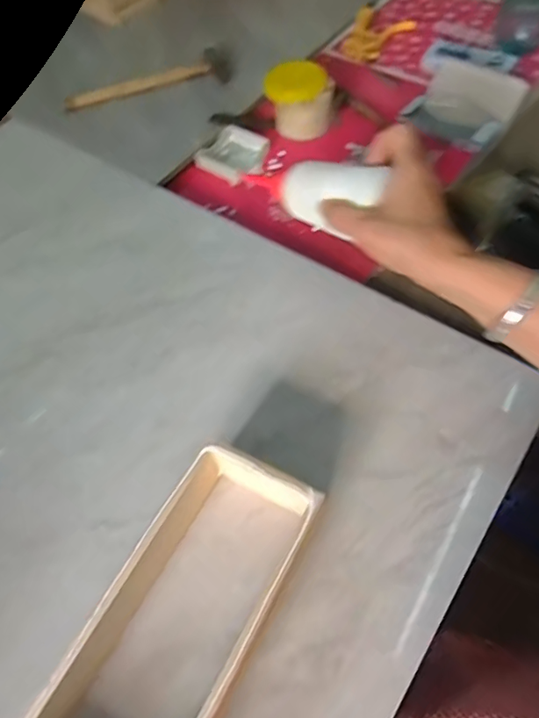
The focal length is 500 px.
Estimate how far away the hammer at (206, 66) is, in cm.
74.8
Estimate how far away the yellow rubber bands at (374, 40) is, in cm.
80.0
